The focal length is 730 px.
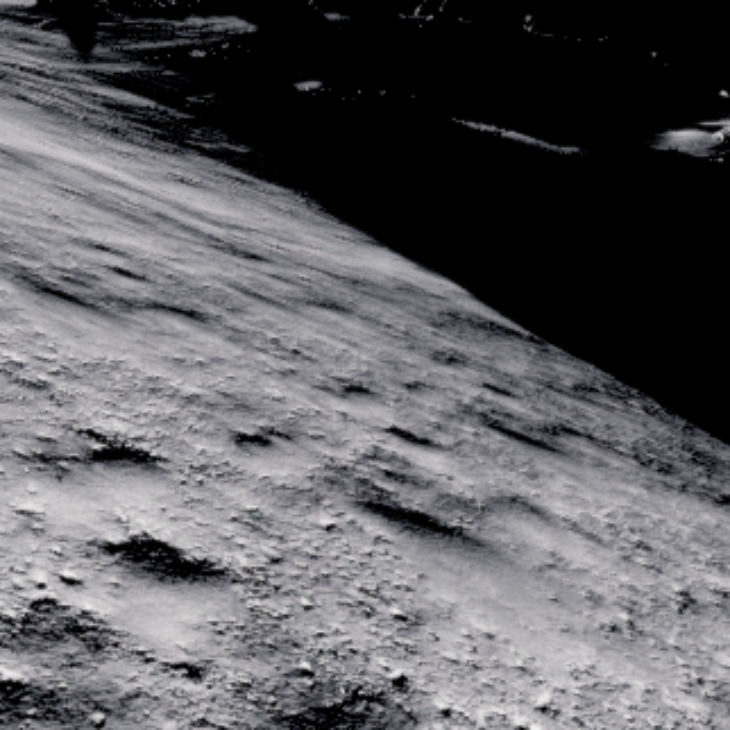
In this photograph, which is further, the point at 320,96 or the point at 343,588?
the point at 320,96

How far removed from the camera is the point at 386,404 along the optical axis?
332 inches

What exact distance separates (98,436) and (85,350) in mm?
1540

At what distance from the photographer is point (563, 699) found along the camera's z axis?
447 cm

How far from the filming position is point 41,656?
2.85 metres

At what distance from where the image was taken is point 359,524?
5.31 m

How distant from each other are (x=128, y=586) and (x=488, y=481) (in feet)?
15.1

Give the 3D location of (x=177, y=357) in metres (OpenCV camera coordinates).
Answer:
(-1.84, -0.08, 6.86)

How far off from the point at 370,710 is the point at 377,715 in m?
0.03

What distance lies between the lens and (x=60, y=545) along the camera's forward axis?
351cm

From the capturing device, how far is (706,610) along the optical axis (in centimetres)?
681

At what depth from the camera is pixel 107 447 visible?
15.2 ft

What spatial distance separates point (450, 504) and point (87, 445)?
126 inches

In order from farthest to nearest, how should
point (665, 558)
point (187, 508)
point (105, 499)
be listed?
point (665, 558)
point (187, 508)
point (105, 499)

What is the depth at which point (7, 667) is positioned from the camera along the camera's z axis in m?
2.72

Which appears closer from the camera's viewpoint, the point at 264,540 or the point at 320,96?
the point at 264,540

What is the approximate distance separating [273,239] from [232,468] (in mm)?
11417

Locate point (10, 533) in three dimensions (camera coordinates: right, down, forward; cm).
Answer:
(-175, 83, 340)

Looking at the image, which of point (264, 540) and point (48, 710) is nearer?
point (48, 710)

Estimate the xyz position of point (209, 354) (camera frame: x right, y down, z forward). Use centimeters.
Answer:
(-163, -11, 735)

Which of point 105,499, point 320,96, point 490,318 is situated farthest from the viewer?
point 320,96

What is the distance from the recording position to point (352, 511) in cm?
547

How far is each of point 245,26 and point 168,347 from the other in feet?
133
